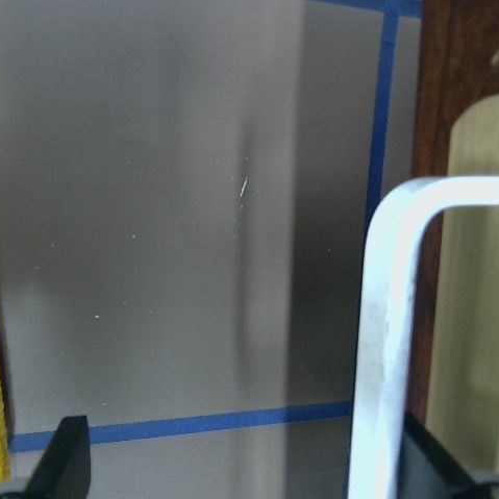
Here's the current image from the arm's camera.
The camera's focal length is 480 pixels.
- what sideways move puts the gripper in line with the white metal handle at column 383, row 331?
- That's 37 millimetres to the right.
